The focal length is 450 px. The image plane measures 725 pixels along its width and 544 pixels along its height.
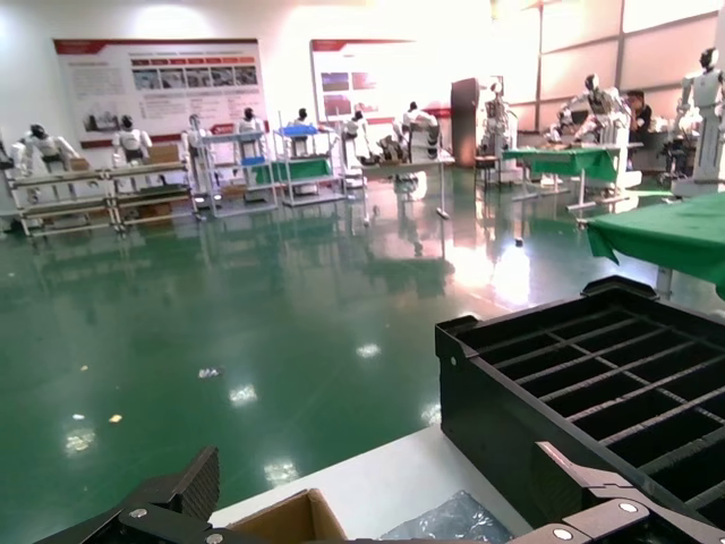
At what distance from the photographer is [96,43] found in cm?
596.7

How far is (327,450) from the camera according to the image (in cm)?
181.3

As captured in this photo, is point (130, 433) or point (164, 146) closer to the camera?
point (130, 433)

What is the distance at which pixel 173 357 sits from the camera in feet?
8.623

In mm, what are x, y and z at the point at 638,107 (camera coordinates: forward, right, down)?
(6005, 3808, -2222)

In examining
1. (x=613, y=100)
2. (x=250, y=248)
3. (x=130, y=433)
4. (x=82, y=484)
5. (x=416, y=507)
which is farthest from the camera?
(x=613, y=100)

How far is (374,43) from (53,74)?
461.4 centimetres

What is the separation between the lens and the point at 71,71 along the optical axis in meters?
5.954

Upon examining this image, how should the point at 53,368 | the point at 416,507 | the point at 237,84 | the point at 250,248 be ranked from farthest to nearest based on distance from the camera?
the point at 237,84 > the point at 250,248 > the point at 53,368 > the point at 416,507

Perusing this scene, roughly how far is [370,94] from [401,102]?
21.61 inches

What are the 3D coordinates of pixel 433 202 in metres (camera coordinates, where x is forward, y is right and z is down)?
(6.092, 1.009, -0.924)

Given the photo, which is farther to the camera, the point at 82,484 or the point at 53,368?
the point at 53,368

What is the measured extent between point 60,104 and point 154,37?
5.142 feet

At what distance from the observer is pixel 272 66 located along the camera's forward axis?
22.306 feet

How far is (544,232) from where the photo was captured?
4460 millimetres

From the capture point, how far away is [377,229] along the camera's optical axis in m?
5.099

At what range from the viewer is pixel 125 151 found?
242.39 inches

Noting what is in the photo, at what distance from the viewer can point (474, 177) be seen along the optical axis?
746.4 cm

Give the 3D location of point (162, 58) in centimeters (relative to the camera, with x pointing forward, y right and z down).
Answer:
(625.5, -279.8, -300.3)

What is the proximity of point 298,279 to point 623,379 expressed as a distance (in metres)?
3.339

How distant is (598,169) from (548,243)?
1762mm

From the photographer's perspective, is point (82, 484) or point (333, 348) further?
point (333, 348)

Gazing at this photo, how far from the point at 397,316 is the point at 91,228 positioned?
502.1cm
